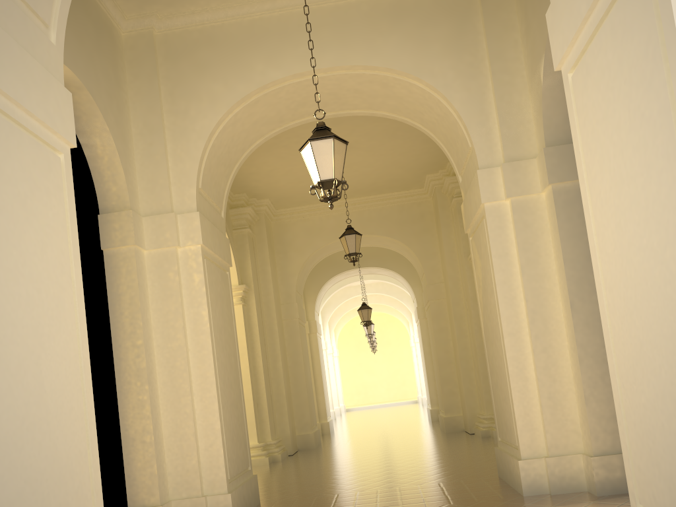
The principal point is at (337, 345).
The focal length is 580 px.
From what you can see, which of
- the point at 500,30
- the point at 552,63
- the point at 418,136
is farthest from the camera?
the point at 418,136

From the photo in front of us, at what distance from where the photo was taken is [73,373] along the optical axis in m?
3.94

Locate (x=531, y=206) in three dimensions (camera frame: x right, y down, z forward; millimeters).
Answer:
(2343, -1678, 6991)

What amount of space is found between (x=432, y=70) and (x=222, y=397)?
16.2ft

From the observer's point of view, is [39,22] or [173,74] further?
[173,74]

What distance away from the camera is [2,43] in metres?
3.56

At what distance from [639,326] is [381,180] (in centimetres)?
1196

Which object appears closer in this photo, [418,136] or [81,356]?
[81,356]

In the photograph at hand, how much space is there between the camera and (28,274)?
11.7 ft

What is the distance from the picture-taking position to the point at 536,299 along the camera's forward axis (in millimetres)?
6919

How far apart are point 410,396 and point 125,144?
36089 mm

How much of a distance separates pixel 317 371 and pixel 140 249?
13309 millimetres

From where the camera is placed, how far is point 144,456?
686cm

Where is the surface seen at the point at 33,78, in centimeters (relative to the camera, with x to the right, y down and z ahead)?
(-203, -178, 386)

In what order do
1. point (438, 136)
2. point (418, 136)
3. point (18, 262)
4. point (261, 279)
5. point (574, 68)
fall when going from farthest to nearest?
1. point (261, 279)
2. point (418, 136)
3. point (438, 136)
4. point (574, 68)
5. point (18, 262)

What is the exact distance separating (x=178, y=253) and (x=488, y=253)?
394cm

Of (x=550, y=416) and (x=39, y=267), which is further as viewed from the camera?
(x=550, y=416)

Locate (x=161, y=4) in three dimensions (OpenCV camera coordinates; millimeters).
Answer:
(-2222, -4295, 7273)

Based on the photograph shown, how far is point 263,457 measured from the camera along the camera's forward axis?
43.9 feet

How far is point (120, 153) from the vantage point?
22.9ft

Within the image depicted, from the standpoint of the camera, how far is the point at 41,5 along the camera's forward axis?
4065 mm

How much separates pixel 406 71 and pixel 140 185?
3.68 m

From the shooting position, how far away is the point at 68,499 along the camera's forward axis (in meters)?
3.68
